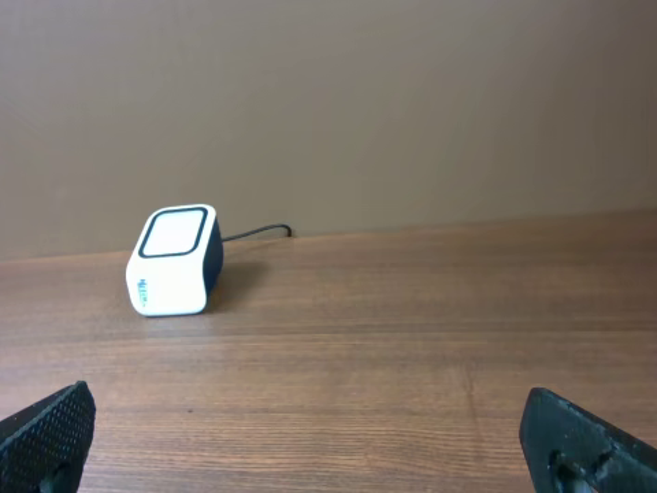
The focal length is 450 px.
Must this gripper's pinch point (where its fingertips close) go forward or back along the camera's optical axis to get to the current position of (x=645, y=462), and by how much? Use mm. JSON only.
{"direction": "back", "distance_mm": 30}

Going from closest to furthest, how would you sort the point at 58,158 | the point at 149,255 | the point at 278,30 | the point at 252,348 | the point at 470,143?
the point at 252,348 < the point at 149,255 < the point at 278,30 < the point at 470,143 < the point at 58,158

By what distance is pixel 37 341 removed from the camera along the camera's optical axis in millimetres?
472

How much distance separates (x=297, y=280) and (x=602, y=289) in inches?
12.49

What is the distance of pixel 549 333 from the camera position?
39.5 centimetres

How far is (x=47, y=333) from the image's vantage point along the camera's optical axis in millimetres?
484

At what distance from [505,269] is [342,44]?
0.320m

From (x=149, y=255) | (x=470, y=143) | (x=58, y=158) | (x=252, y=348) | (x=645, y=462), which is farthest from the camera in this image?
(x=58, y=158)

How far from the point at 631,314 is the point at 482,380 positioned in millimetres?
165

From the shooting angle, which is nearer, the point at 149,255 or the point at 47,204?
the point at 149,255

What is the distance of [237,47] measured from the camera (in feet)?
1.752

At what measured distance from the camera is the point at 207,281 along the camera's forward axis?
486mm

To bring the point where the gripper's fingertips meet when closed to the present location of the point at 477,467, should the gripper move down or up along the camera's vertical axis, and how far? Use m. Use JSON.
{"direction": "down", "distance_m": 0.106}

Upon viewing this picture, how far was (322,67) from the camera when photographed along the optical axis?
21.21 inches

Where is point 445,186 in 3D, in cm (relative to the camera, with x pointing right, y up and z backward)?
(15.5, 7.9, -59.7)

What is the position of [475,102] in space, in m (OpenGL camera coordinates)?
(0.178, 0.175, -0.546)

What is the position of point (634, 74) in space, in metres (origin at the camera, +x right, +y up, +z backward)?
(0.351, 0.198, -0.522)

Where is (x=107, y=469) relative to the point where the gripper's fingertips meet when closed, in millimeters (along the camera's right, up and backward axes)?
(-155, -126, -216)

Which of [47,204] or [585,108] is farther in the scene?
[47,204]

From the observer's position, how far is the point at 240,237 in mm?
642

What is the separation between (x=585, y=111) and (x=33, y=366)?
678mm

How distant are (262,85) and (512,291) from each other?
378 mm

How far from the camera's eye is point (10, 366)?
436 mm

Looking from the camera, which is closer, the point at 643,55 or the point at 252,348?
the point at 252,348

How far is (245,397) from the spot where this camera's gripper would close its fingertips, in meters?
0.289

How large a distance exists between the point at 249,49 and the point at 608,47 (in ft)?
1.354

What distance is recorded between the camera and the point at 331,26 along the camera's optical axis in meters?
0.517
